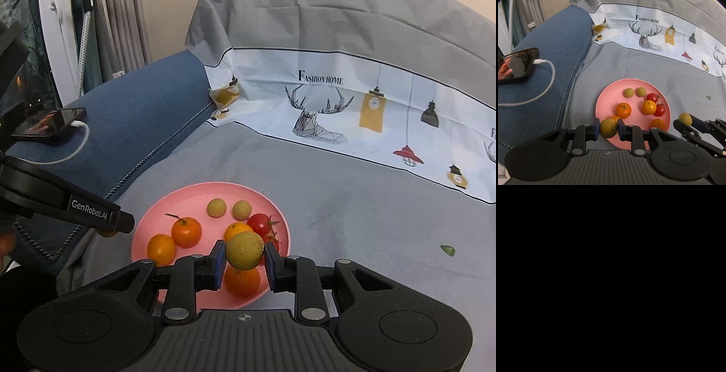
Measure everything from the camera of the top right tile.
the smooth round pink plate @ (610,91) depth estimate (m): 0.287
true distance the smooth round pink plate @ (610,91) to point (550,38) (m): 0.215
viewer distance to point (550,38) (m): 0.207
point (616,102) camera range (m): 0.278
